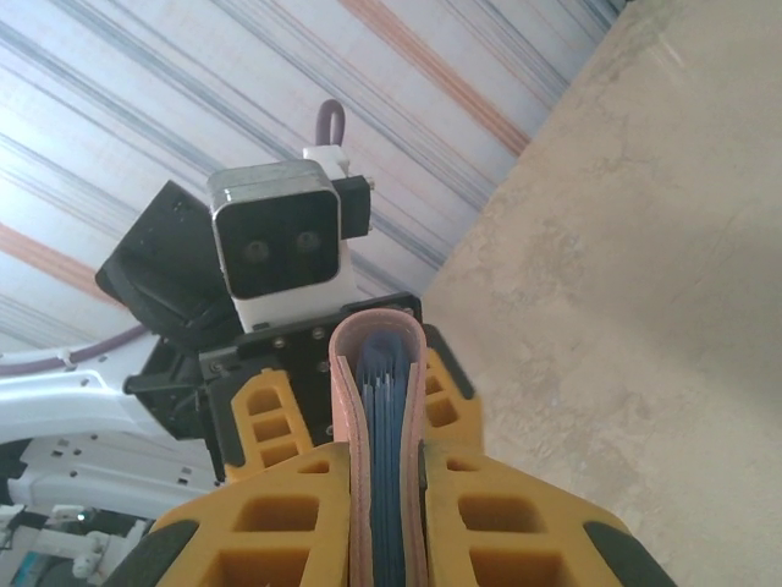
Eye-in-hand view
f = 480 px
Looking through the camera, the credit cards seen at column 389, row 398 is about 4 inches away.
